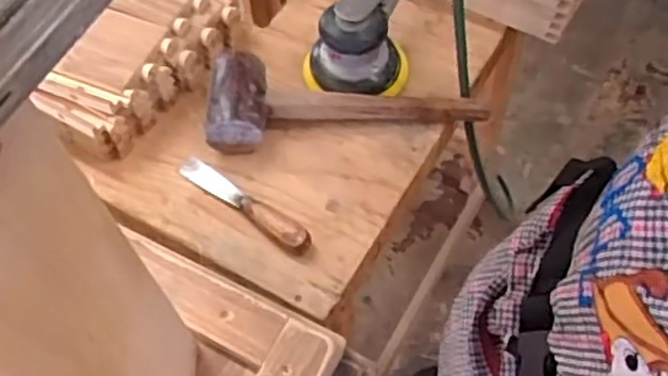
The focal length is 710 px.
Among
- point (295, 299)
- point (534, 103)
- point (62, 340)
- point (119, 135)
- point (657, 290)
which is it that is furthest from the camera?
point (534, 103)

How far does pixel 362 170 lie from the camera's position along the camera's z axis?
76.2cm

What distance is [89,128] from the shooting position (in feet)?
2.432

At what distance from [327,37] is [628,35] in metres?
1.447

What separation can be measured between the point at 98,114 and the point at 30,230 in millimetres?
461

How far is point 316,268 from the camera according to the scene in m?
0.702

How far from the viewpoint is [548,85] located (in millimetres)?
1892

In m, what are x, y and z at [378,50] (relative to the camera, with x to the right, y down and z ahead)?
(0.049, -0.151, 0.786)

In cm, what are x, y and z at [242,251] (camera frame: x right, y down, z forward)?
(-9.2, 6.3, 71.6)

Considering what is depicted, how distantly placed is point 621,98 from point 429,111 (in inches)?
49.06

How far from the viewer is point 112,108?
0.740 metres

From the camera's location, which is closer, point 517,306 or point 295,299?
point 517,306

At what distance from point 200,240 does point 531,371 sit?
0.400 m

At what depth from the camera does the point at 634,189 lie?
29.7cm

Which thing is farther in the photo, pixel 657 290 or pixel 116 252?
pixel 116 252

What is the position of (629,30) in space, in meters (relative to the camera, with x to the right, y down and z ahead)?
(0.808, -0.432, 1.952)

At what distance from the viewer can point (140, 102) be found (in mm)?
763

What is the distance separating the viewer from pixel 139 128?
0.801 meters

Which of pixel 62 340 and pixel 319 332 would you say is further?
pixel 319 332

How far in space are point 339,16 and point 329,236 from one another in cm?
23.1

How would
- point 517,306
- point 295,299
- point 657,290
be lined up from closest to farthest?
1. point 657,290
2. point 517,306
3. point 295,299

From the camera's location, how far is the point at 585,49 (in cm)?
190.3

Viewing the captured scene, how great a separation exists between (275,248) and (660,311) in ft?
1.581
